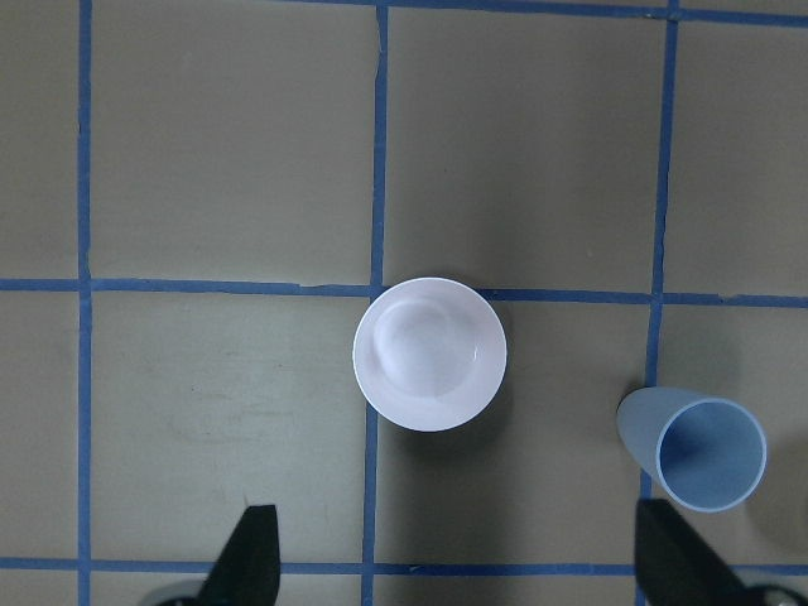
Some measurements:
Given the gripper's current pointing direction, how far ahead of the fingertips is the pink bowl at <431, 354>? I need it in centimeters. ~33.5 centimeters
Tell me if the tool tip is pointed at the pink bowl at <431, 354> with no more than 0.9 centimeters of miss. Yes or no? No
